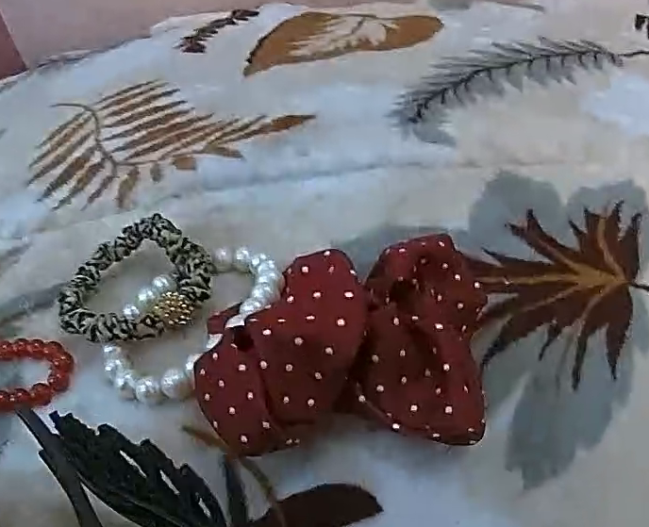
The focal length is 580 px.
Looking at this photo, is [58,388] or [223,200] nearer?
[58,388]

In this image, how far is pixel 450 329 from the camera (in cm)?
15.2

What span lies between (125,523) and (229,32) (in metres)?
0.41

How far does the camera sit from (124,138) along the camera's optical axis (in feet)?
1.04

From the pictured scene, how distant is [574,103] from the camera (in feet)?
1.00

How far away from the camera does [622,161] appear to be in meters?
0.26

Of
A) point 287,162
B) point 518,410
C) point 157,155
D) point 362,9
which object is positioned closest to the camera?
point 518,410

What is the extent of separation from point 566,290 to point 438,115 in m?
0.13

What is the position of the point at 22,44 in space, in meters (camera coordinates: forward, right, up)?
(0.529, -0.292, 0.253)

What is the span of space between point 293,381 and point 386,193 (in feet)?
0.43

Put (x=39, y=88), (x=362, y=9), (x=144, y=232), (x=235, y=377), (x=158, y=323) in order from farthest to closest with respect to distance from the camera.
(x=362, y=9), (x=39, y=88), (x=144, y=232), (x=158, y=323), (x=235, y=377)

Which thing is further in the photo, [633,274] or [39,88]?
[39,88]

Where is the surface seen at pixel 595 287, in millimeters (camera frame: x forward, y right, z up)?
(201, 101, -2)

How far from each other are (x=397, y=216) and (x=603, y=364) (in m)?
0.10

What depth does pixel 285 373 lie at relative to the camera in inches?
5.39

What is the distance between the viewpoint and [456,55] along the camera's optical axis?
36.3 centimetres

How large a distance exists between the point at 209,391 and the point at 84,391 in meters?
0.07

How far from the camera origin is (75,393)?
17.9 cm

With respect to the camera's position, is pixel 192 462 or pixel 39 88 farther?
pixel 39 88

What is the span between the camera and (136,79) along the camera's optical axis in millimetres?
386

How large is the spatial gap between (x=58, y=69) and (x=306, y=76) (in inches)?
9.85

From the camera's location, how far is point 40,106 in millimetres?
388

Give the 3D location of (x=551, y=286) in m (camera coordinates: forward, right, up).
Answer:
(0.202, 0.083, -0.003)
